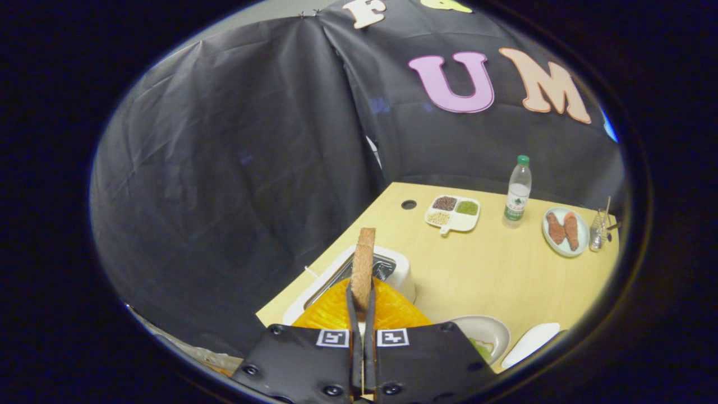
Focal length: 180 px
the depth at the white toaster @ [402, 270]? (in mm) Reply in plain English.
Roughly 224 millimetres.
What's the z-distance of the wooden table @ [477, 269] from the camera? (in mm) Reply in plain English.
Its depth is about 339 millimetres.
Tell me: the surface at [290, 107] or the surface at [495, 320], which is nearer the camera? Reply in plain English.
The surface at [495, 320] is closer.
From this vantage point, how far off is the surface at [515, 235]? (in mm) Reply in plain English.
368 millimetres or so.
